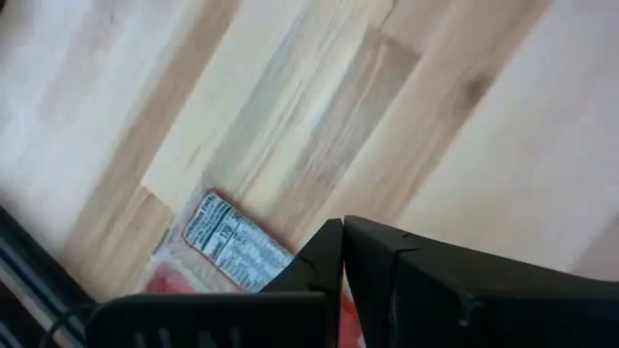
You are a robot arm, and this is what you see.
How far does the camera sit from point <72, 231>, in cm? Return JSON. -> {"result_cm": 24.7}
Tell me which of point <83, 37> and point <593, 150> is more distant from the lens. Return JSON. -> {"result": "point <83, 37>"}
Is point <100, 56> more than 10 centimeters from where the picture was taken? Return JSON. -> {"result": true}
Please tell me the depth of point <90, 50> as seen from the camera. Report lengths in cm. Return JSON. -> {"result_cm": 24.4}
